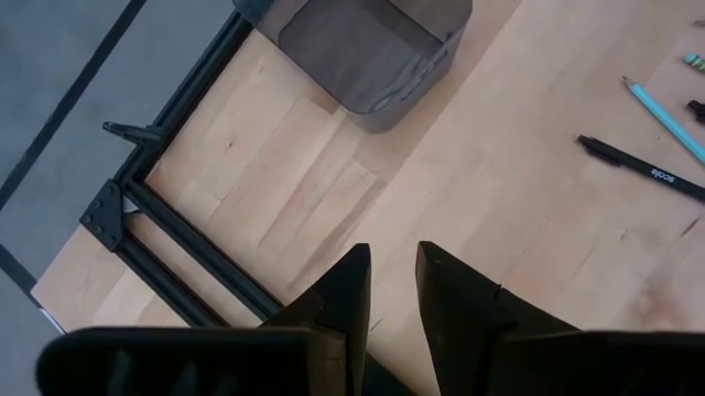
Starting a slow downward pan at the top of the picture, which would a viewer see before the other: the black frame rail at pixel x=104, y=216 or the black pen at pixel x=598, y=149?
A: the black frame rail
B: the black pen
B
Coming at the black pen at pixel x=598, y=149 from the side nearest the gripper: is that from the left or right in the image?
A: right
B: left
B
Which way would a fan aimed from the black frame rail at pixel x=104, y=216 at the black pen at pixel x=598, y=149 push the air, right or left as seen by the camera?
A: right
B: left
A
